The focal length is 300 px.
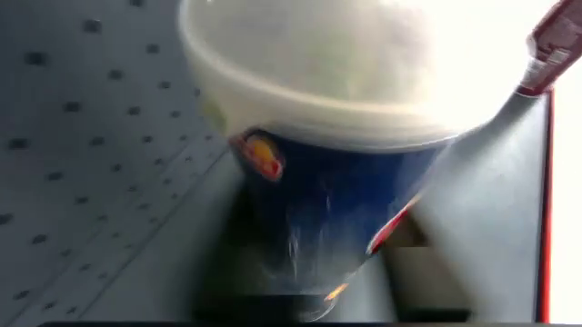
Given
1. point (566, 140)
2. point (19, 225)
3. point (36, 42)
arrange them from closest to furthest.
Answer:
point (36, 42)
point (19, 225)
point (566, 140)

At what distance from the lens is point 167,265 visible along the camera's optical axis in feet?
0.75

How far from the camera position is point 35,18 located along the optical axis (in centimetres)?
10.8

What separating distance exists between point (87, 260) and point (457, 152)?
1.093 ft

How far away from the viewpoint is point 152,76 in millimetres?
170

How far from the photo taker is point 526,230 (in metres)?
0.26

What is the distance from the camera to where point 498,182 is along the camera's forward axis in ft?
0.95

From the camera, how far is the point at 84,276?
189mm

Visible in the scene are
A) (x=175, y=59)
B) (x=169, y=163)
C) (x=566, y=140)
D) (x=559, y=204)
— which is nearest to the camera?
(x=175, y=59)

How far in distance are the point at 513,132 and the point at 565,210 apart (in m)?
0.09

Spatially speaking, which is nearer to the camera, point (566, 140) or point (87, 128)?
point (87, 128)

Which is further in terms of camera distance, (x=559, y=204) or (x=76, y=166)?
(x=559, y=204)

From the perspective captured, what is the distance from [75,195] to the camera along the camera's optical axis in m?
0.16

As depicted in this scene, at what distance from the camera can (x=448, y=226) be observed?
260mm

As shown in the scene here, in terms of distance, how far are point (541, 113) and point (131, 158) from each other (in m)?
0.44

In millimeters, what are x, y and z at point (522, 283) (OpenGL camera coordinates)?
(183, -89, -235)

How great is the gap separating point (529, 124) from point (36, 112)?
0.44m

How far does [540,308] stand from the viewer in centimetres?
22.7

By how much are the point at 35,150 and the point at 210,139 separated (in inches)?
5.31

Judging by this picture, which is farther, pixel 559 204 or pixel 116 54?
pixel 559 204

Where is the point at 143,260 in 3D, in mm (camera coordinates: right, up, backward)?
(-112, -69, -229)

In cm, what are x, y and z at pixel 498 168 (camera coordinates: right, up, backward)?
(21.1, 0.2, -29.9)

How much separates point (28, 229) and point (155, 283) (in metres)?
0.10
